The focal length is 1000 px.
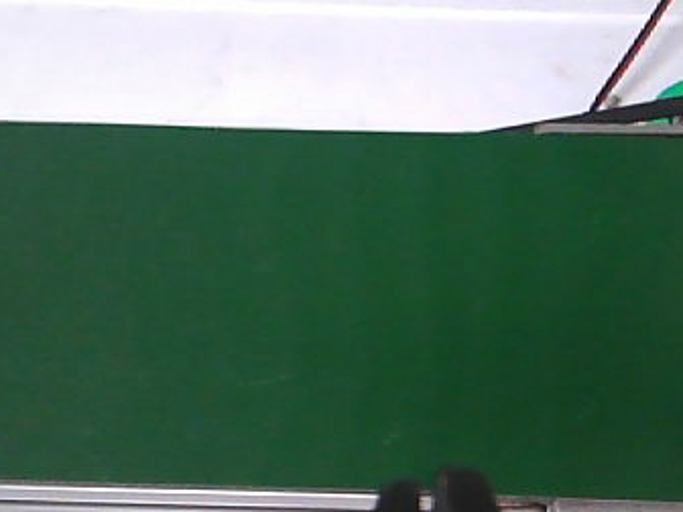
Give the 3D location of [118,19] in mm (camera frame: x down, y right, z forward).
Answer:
(-122, -114, 534)

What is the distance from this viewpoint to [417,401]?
30.5cm

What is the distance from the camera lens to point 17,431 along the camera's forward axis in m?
0.308

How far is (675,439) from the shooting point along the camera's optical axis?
28.9cm

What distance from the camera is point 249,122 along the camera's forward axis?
0.482 meters

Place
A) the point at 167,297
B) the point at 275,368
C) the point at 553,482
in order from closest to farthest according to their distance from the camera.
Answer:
the point at 553,482, the point at 275,368, the point at 167,297

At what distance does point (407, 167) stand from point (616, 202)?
0.251 ft

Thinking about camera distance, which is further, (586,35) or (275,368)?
(586,35)

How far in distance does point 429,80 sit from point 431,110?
22 millimetres

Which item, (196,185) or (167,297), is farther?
(196,185)

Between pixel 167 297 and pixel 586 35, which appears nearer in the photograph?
pixel 167 297

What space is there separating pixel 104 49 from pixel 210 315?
238mm

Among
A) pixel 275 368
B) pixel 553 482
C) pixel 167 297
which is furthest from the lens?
pixel 167 297

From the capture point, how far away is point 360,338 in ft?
1.053

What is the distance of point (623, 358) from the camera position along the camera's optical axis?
30.8cm

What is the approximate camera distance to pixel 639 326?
1.035ft

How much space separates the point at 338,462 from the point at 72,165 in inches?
6.23

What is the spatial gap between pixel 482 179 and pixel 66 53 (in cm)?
25.7

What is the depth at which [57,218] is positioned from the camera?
0.361 metres

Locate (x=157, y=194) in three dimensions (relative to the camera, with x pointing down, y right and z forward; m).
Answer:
(-0.022, -0.065, 0.366)

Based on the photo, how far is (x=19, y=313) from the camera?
33.6cm

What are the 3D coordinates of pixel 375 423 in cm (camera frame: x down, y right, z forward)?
(5.1, 1.0, 30.1)

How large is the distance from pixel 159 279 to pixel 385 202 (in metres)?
0.082
